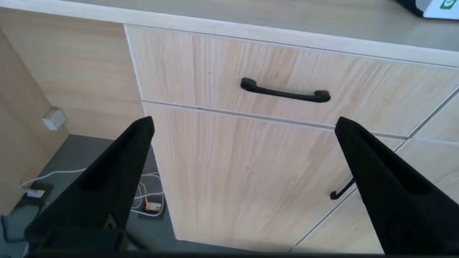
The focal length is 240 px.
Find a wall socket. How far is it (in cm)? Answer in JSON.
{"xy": [54, 118], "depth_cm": 113.8}
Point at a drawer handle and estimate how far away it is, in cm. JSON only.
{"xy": [320, 97], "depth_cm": 32.3}
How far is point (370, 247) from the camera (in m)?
0.768
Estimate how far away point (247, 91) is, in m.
0.343
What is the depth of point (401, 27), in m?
0.298
